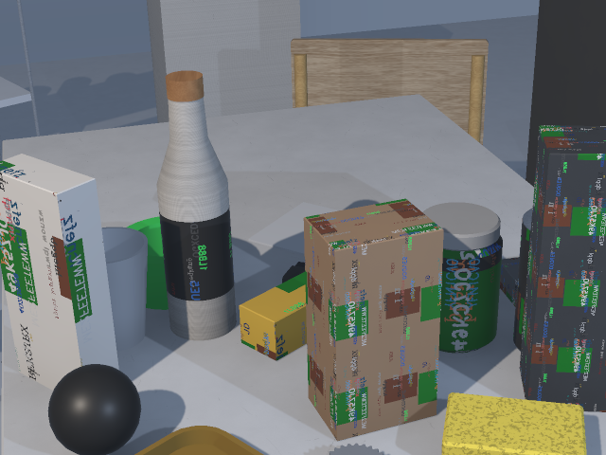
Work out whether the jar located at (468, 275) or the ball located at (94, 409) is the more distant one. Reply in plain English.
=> The jar is more distant.
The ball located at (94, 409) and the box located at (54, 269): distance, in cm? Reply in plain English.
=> I get 11.4 centimeters.
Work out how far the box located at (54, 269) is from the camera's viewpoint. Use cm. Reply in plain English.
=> Maybe 74.7 centimeters.
